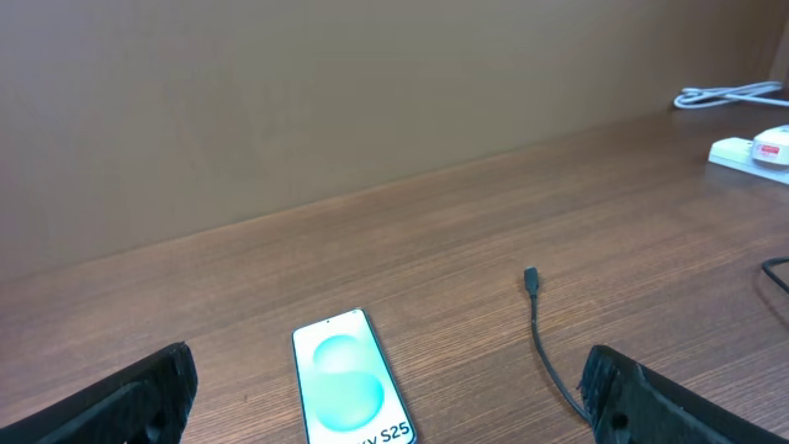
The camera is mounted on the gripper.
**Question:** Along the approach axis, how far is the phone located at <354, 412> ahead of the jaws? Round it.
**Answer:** Around 0.12 meters forward.

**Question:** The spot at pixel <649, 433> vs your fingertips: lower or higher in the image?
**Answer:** In the image, the spot at pixel <649, 433> appears lower than the fingertips.

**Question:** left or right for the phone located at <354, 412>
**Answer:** The phone located at <354, 412>? left.

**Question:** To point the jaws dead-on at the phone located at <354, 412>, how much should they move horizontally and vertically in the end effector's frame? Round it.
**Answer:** You'd move 0.03 meters left and 0.17 meters down.

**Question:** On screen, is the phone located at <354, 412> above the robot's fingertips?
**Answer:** No.

